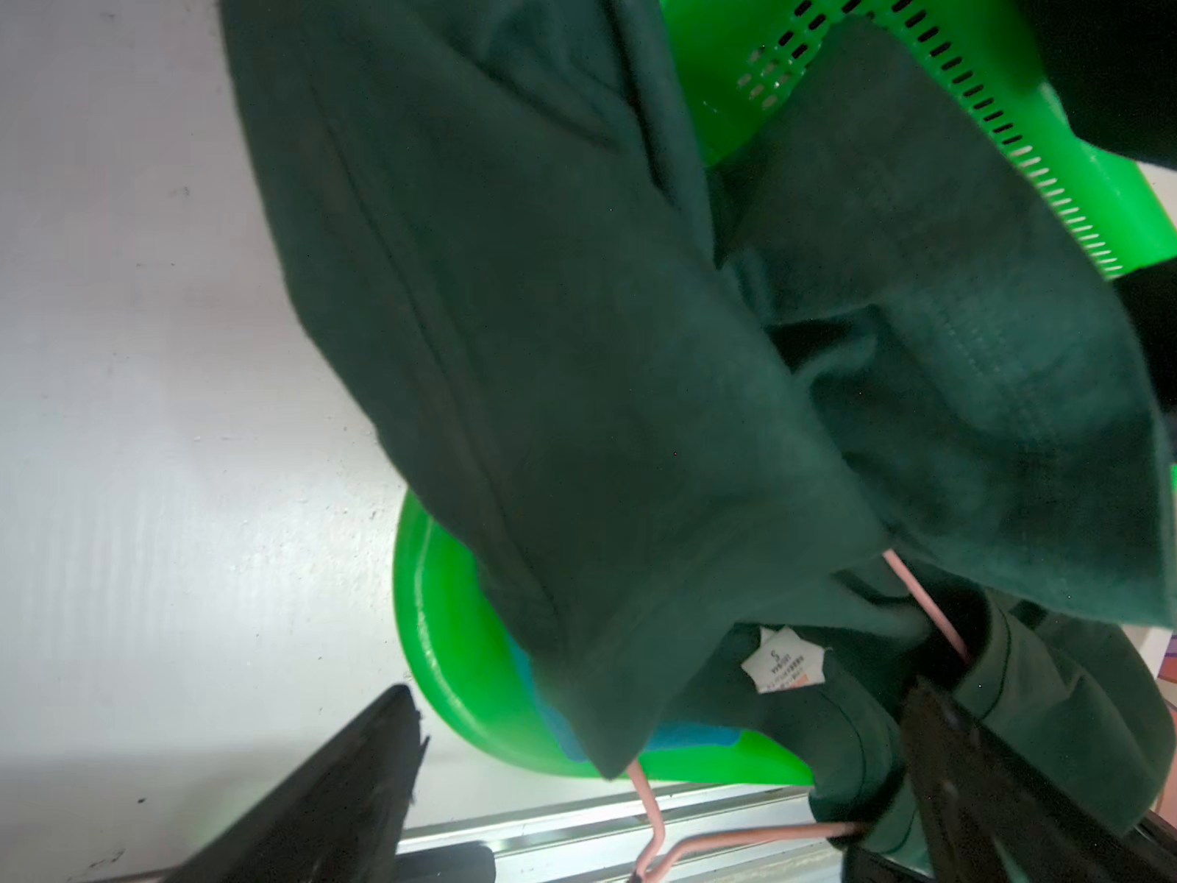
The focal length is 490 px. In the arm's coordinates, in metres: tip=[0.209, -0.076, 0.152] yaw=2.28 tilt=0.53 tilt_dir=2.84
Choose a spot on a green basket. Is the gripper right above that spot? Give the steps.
Green basket: at (744, 44)
Going straight down, the gripper lands at: (516, 496)
Gap right in the picture: about 0.088 m
Gap up in the picture: about 0.167 m
Picture right, in the arm's axes = (cos(yaw), sin(yaw)) = (cos(2.28), sin(2.28)) = (-0.651, 0.759)
Picture up, in the arm's axes = (-sin(yaw), cos(yaw)) = (-0.759, -0.651)
Move = gap right * picture right + gap up * picture up = 0.088 * (-0.651, 0.759) + 0.167 * (-0.759, -0.651) = (-0.184, -0.042) m
Goal = tip + move = (0.209, -0.076) + (-0.184, -0.042) = (0.025, -0.118) m
Length of the move = sqrt((-0.184)^2 + (-0.042)^2) = 0.189 m
Lined up (within 0.02 m)? 0.189 >= 0.02, so no
